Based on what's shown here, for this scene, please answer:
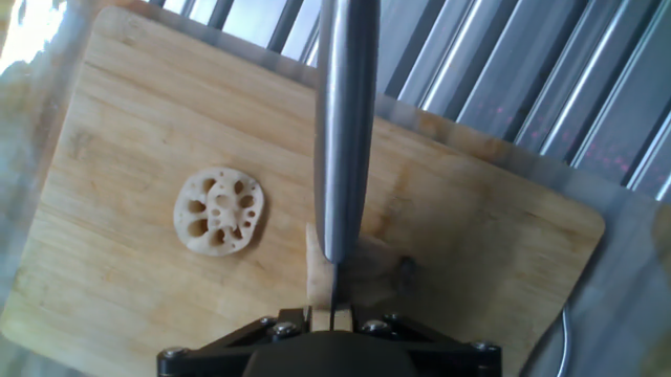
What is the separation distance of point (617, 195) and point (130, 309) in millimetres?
324

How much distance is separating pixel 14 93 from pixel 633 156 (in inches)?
15.95

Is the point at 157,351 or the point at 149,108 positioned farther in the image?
the point at 157,351

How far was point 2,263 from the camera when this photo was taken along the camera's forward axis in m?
0.334

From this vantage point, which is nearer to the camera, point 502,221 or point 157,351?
point 502,221

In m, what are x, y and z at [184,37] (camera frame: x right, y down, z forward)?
(-0.094, -0.089, 0.288)

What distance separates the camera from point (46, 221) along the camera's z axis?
310 mm

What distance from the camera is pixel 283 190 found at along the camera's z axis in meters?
0.298

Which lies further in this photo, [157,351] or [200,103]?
[157,351]

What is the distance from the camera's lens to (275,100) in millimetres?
290

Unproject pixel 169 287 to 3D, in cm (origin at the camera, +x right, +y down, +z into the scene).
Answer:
(-11.1, 6.8, 31.1)

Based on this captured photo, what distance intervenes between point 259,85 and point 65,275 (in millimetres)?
181

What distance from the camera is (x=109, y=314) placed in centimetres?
31.6

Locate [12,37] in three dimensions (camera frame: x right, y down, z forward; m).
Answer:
(-0.214, -0.096, 0.311)

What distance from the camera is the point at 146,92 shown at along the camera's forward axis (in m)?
0.294

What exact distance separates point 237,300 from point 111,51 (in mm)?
174

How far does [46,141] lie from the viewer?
320 mm

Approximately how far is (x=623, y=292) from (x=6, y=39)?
0.437 meters

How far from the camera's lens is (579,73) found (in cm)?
29.6

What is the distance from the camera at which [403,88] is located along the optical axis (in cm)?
30.3

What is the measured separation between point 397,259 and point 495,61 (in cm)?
13.8
